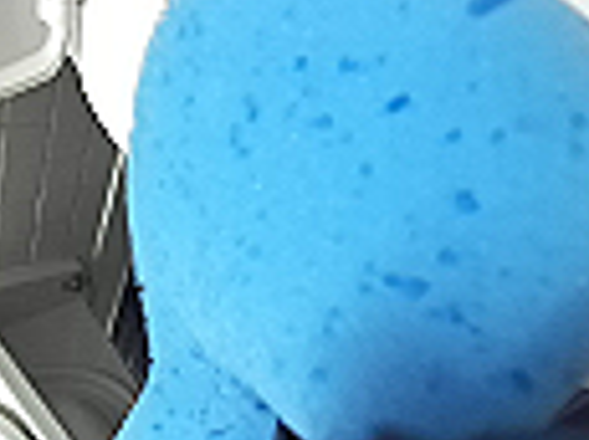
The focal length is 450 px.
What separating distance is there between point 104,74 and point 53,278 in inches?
28.23

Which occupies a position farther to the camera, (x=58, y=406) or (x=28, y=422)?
(x=58, y=406)

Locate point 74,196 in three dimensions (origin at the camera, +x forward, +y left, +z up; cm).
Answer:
(83.0, 42.8, 4.5)

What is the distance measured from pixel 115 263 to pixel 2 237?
1.057ft

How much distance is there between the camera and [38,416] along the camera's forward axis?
627mm

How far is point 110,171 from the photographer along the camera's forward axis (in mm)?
862

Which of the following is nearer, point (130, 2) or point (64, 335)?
point (130, 2)

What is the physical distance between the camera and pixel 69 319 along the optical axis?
941 mm

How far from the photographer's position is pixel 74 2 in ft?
0.995

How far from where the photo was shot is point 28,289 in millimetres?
841

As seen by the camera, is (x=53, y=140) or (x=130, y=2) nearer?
(x=130, y=2)

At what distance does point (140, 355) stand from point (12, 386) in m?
0.542

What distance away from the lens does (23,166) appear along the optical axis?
70.2 cm

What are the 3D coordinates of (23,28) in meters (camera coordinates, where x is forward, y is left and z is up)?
(0.303, 0.195, 0.138)

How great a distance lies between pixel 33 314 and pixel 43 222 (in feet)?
0.741

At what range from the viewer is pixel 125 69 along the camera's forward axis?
29.7 centimetres

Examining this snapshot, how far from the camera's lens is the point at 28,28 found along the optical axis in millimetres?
306
